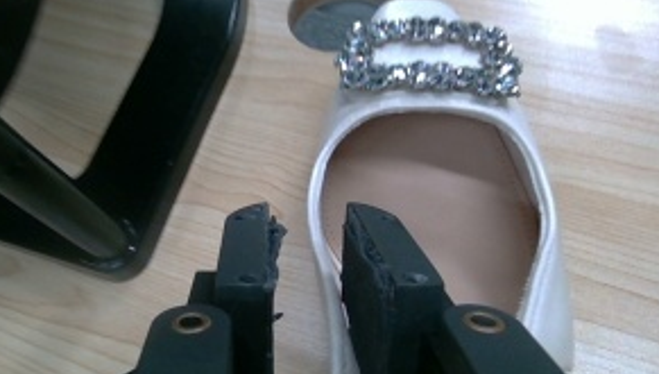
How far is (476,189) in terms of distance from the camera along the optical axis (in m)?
0.18

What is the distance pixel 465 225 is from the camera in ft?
0.59

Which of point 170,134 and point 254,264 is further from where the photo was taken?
point 170,134

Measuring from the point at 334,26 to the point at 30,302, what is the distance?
0.18 meters

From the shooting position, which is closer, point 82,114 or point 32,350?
point 32,350

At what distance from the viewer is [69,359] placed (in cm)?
17.1

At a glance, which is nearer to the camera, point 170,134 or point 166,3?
point 170,134

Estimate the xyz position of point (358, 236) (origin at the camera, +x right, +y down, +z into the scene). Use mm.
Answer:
(5, 10, 96)

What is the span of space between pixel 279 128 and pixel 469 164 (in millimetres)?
77

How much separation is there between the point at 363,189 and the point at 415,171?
20 mm

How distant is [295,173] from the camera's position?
0.20 meters

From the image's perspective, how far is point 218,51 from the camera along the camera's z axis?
217 mm

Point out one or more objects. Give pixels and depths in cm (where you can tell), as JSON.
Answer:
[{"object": "grey round disc", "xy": [334, 17], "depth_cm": 24.3}, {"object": "rhinestone buckle", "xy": [431, 55]}]

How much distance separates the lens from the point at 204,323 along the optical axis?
0.228ft

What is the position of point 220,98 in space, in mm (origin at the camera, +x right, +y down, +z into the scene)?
(-49, -39, 219)

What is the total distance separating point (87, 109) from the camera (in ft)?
0.73

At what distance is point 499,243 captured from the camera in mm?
177

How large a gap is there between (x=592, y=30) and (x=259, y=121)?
140 mm
